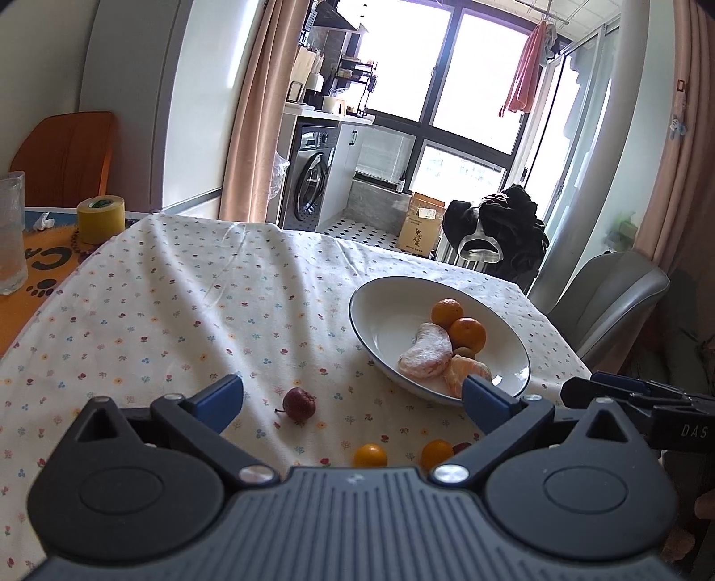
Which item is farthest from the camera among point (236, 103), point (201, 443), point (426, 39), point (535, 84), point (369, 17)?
point (426, 39)

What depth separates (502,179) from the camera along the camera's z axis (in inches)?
100.12

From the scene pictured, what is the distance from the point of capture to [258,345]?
308 millimetres

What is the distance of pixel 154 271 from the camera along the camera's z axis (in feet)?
1.139

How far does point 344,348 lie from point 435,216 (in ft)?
7.632

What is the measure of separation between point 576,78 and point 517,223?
148.1cm

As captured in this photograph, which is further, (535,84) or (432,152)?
(432,152)

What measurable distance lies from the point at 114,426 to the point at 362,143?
290.2 centimetres

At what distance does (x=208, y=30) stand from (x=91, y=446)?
3.573 feet

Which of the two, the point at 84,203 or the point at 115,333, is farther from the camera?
the point at 84,203

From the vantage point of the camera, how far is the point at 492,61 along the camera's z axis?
2.037m

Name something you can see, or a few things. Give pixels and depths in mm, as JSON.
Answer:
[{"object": "dark red fruit", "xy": [299, 403], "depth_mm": 239}, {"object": "flowered tablecloth", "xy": [178, 304], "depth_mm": 308}]

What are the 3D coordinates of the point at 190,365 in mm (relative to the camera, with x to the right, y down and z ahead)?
(-140, 58, 257)

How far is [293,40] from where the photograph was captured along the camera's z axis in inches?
38.72

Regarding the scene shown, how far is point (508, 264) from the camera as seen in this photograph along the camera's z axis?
120.0 centimetres

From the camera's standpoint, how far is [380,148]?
2.746 metres

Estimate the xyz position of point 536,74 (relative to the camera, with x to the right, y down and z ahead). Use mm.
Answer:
(1164, -1423, 1522)

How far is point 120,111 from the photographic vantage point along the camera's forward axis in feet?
2.388
